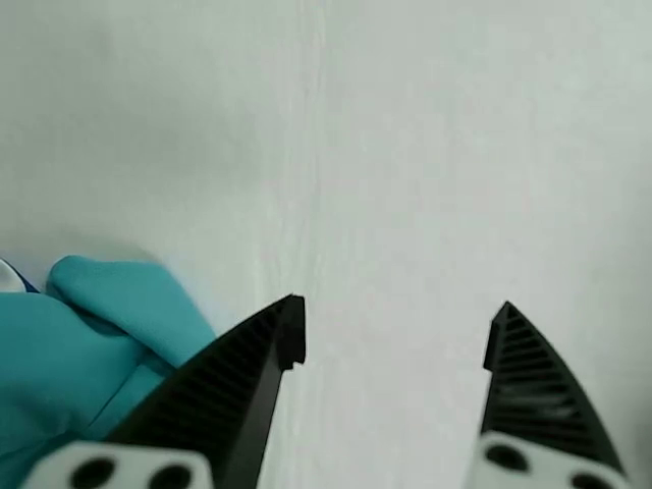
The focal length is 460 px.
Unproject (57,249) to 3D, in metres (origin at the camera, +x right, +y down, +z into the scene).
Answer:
(-0.145, 0.004, 0.249)

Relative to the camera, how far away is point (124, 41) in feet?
0.790

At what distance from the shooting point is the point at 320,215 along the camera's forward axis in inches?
9.45

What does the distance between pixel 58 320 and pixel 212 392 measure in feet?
0.436

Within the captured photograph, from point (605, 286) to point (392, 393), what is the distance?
0.121 m

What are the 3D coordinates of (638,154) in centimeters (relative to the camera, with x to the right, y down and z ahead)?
(15.5, -4.4, 22.9)

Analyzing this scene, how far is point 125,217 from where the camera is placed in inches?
9.69

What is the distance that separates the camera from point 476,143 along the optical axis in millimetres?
234

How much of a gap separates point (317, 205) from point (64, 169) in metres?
0.136

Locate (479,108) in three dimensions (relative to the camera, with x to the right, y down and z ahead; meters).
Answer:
(0.077, -0.067, 0.233)

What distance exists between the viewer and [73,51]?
0.796ft

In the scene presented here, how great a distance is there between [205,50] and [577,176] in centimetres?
20.0

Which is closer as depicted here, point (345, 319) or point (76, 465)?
point (76, 465)

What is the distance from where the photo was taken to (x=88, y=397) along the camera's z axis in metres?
0.181

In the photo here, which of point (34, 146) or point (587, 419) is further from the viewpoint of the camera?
point (34, 146)

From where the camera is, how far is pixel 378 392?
24.4 centimetres

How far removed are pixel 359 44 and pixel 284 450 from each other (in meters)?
0.217

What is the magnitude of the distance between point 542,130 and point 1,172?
0.285 m

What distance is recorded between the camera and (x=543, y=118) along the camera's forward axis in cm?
23.1

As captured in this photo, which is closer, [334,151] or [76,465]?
[76,465]

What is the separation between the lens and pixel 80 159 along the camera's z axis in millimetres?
246
